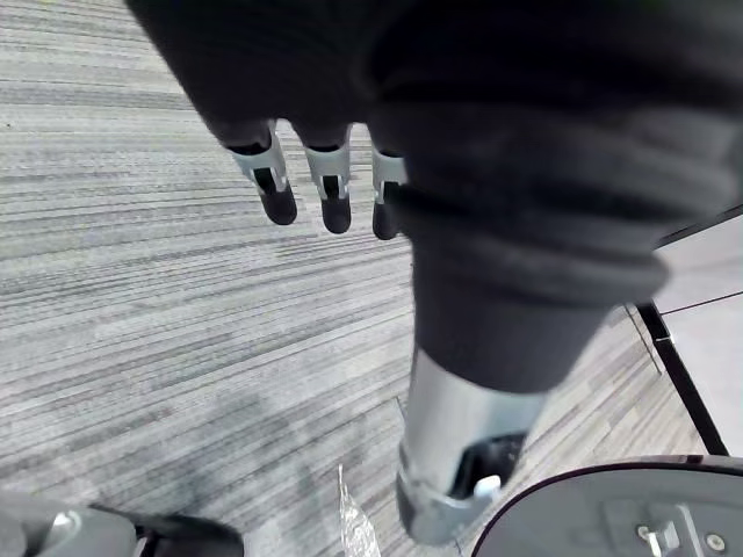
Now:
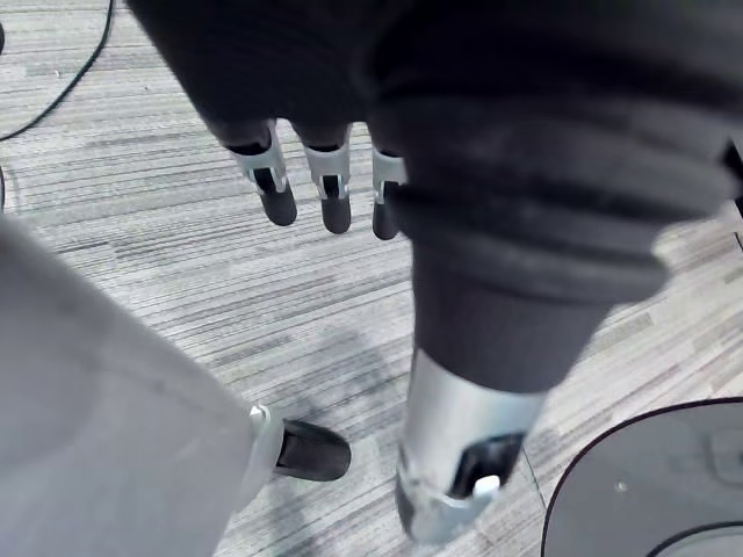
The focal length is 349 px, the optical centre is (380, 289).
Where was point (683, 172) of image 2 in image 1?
on the gripper
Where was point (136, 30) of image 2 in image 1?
[6, 66]
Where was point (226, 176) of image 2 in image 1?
[101, 224]
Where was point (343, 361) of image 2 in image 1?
[238, 432]
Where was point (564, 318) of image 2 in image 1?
on the gripper
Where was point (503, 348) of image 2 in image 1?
on the gripper
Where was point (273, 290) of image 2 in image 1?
[151, 353]
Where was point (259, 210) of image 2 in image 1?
[140, 261]
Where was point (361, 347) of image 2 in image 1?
[262, 414]
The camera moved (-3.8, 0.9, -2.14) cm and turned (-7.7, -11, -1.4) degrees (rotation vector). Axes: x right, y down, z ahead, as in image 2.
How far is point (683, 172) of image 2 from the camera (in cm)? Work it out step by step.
Same point in image 1: it moves with the camera, so can't triangulate
Depth by eye ≈ 5.2 cm
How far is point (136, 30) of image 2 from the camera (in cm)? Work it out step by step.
Same point in image 1: (6, 66)
Lens distortion: too large to triangulate
Depth by eye ≈ 51.5 cm
